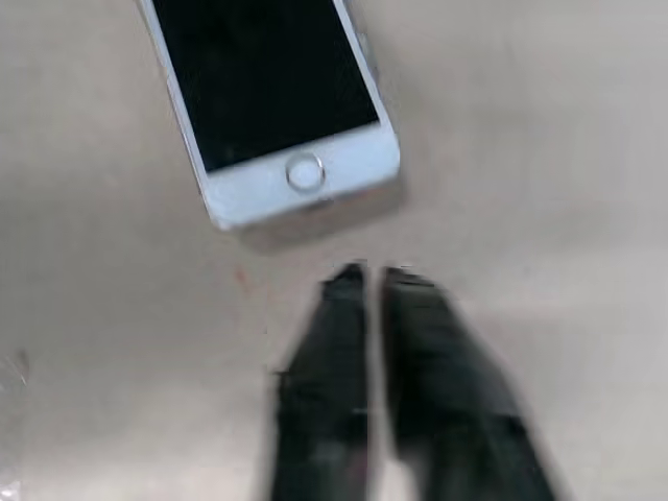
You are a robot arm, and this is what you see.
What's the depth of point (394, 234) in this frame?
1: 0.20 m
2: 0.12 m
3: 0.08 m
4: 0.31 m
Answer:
2
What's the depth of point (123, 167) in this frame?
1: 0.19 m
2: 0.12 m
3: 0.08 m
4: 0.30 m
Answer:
2
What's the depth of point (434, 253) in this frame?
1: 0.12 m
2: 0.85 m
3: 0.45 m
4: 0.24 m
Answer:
1
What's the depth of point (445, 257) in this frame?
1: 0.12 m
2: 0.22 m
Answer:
1
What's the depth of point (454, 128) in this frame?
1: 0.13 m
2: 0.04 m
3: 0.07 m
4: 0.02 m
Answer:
1
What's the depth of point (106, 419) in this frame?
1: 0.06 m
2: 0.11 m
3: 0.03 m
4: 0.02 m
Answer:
2
